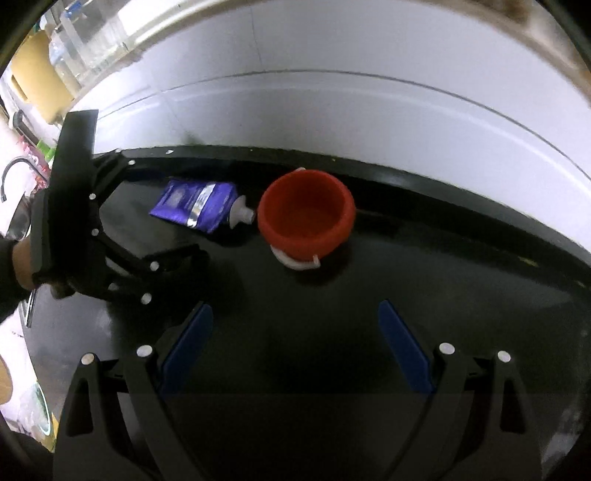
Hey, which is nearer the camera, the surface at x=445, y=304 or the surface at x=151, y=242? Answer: the surface at x=445, y=304
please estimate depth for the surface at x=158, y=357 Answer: 6.5 centimeters
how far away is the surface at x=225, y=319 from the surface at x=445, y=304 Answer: 18.4 centimeters
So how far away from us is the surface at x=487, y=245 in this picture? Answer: 15.3 centimeters
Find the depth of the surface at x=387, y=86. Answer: 9.8 centimeters
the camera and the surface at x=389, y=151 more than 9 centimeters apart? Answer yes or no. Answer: yes
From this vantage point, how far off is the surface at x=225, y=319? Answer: 17.6 centimeters
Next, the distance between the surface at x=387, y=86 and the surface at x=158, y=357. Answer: 16.9 centimeters
